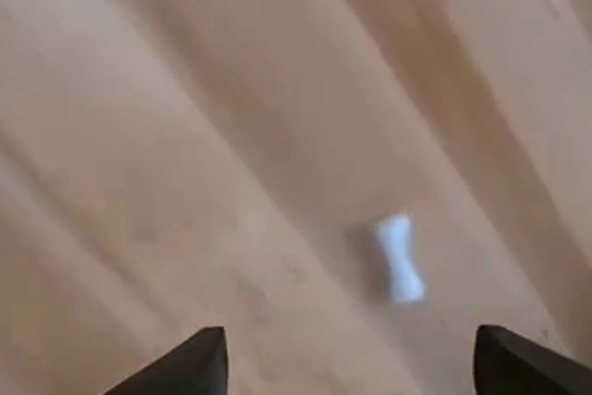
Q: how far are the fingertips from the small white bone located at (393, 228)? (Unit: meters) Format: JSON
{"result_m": 0.053}
